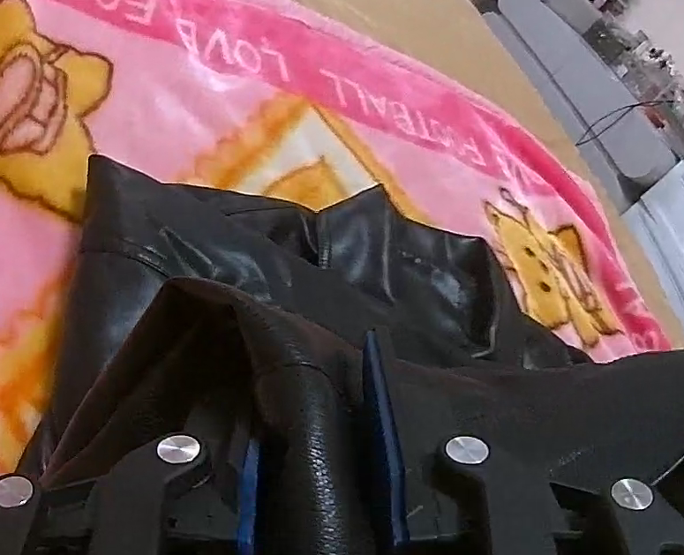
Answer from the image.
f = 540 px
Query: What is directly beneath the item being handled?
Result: A pink patterned blanket
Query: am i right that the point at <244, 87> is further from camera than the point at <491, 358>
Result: yep
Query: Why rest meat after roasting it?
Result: Resting lets the juices settle back through the meat so it stays moist when cut.
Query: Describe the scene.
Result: A gripper with blue-lined fingers is holding part of a shiny black leather-like garment. The garment lies on a pink blanket with yellow cartoon bears and lettering. Behind it are a tan surface and some grey and white items.
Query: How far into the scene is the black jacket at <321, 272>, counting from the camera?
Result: around 0.294m
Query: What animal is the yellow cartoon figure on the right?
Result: Bear
